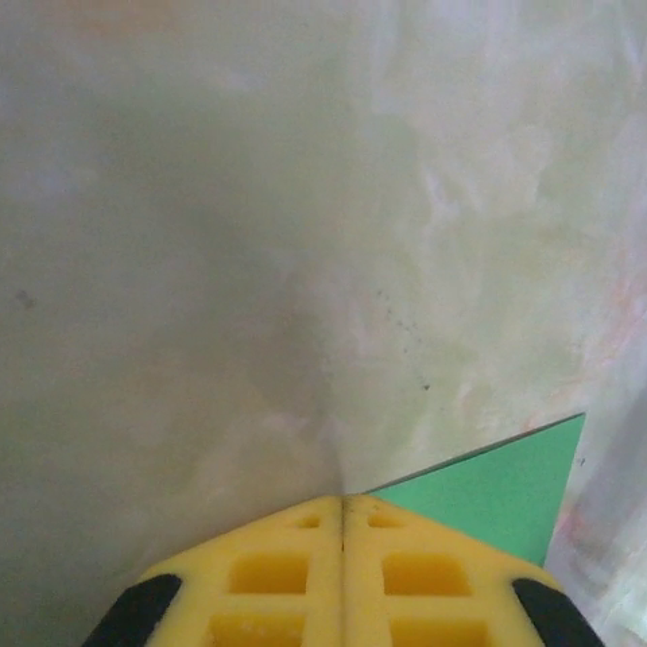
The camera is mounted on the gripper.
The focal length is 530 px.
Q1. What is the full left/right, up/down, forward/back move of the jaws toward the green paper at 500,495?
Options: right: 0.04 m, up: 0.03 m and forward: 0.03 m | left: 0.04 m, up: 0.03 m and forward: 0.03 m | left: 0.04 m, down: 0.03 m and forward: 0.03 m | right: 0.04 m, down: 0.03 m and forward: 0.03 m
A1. right: 0.04 m, down: 0.03 m and forward: 0.03 m

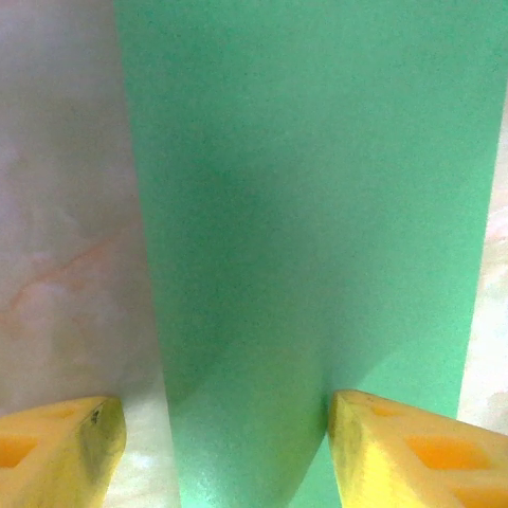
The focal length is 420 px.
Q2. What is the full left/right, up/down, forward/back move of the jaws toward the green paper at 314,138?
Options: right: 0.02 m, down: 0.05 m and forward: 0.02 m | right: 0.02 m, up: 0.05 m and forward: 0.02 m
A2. right: 0.02 m, up: 0.05 m and forward: 0.02 m

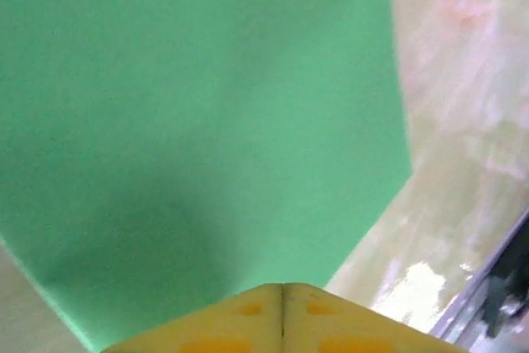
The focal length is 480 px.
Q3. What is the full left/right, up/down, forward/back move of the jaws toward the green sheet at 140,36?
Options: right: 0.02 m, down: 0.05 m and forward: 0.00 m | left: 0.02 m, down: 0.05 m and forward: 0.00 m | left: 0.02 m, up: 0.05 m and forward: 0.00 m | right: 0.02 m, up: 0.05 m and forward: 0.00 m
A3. left: 0.02 m, up: 0.05 m and forward: 0.00 m

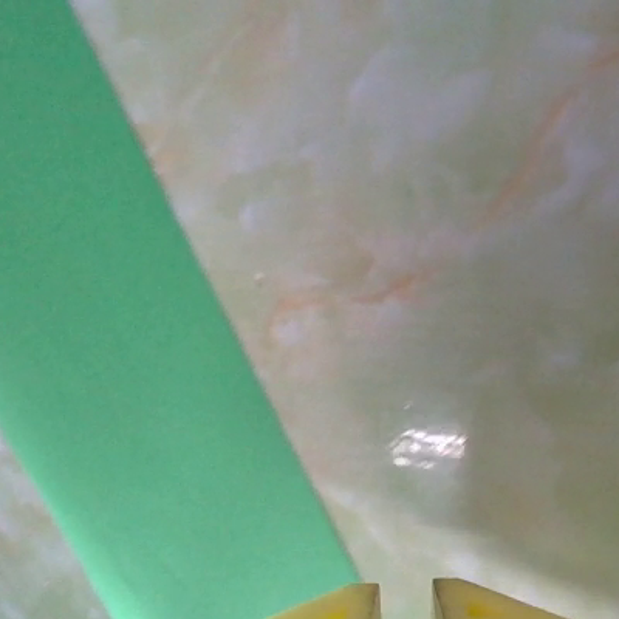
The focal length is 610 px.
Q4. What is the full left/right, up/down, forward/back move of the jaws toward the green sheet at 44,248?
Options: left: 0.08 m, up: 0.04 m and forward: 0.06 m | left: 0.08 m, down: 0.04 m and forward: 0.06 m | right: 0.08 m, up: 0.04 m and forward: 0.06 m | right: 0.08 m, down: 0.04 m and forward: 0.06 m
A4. left: 0.08 m, up: 0.04 m and forward: 0.06 m

